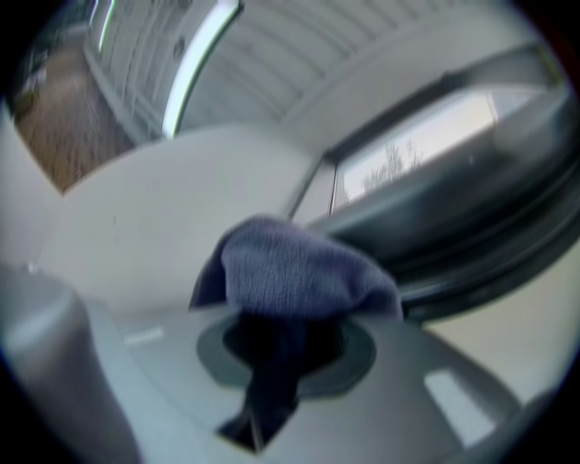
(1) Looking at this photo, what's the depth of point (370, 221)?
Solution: roughly 3.5in
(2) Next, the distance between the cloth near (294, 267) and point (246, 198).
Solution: roughly 8.8in
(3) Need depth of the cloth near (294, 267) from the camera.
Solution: roughly 2.4in
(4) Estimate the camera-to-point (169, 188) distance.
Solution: roughly 6.2in
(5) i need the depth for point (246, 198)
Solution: roughly 10.0in
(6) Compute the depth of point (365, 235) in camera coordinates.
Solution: roughly 3.7in
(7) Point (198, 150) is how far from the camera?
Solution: roughly 8.3in
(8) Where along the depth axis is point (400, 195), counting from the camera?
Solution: roughly 2.9in
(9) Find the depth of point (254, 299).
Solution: roughly 2.1in
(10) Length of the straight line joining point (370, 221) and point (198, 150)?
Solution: roughly 11.8in
